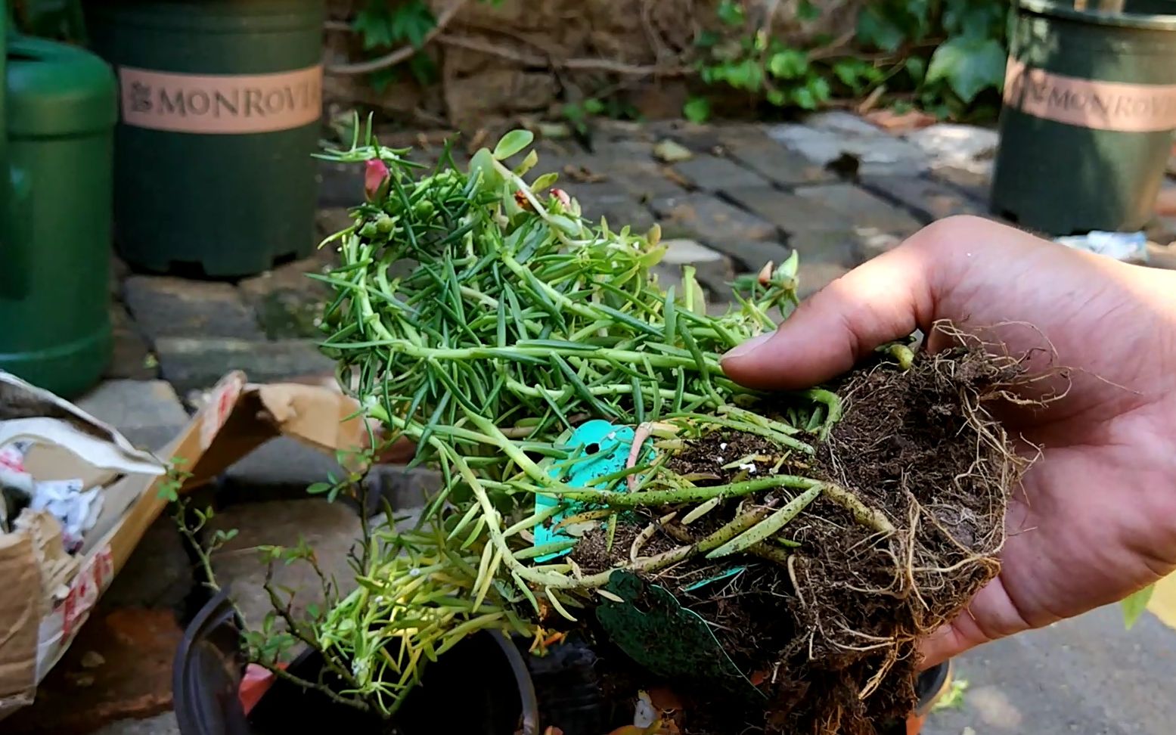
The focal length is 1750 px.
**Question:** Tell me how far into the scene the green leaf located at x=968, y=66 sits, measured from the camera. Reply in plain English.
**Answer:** Roughly 181 centimeters from the viewpoint.

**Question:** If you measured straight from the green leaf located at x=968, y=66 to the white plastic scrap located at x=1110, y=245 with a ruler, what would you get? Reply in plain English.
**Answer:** Looks like 45 centimeters.

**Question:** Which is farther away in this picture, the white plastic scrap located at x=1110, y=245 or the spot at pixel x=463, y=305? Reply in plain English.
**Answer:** It's the white plastic scrap located at x=1110, y=245.

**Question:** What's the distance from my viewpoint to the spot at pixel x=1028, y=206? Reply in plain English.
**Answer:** Close to 154 centimeters.

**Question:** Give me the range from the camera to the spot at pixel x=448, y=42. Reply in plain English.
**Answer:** Its depth is about 174 centimeters.

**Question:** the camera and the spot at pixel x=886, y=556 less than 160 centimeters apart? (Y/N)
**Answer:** Y

